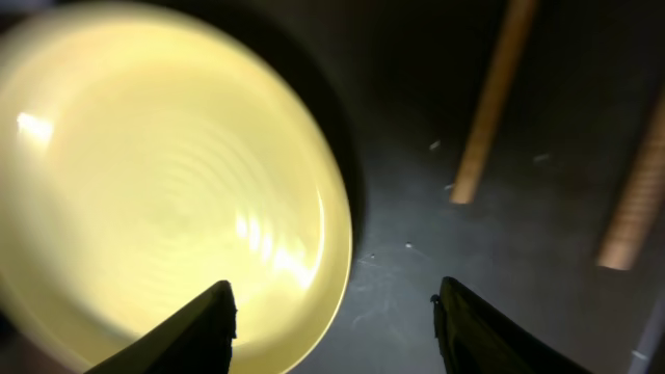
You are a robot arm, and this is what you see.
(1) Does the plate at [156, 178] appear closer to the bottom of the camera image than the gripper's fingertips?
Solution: No.
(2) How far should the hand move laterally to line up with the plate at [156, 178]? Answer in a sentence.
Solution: The sideways correction needed to align the end effector with the plate at [156, 178] is 8.4 centimeters left.
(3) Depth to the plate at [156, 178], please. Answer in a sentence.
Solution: In camera coordinates, the plate at [156, 178] has a depth of 16.2 centimeters.
